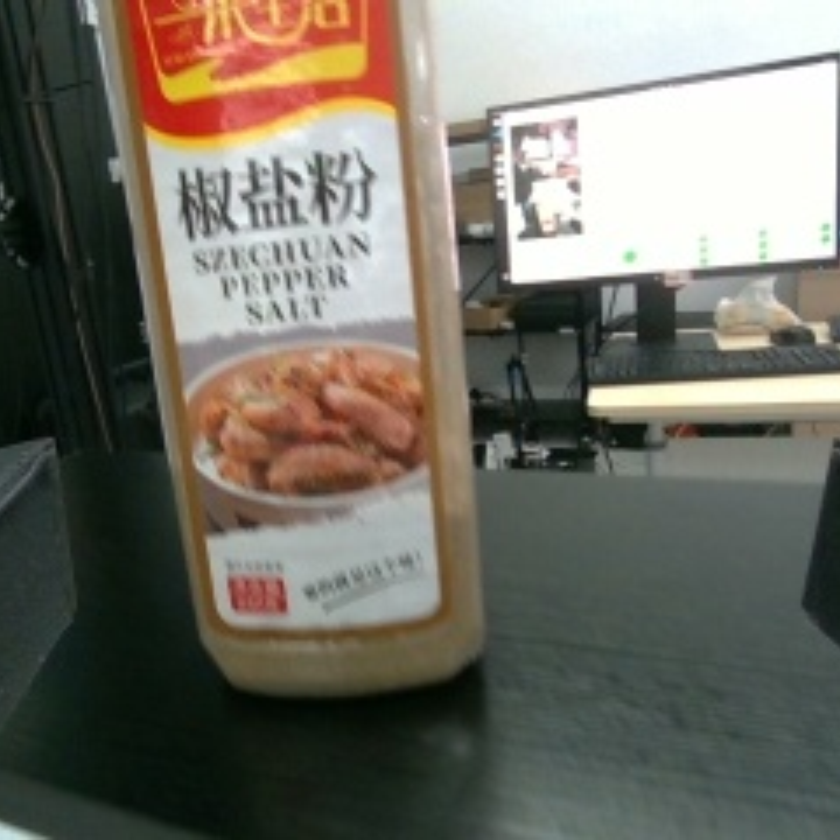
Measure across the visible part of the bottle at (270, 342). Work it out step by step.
True size ≈ 6.7 cm
Opposite edges: (156, 358), (461, 317)
Size in the image = √((461 - 156)² + (358 - 317)²) = 308 px
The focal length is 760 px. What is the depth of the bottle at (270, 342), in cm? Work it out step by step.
Distance from the camera = focal length × true size / size in the image = 760 × 6.7 / 308 = 16.5 cm
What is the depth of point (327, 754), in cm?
16.3
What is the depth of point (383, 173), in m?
0.152
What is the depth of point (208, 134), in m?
0.153
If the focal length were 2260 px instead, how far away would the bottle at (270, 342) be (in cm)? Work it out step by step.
Distance from the camera = focal length × true size / size in the image = 2260 × 6.7 / 308 = 49.2 cm
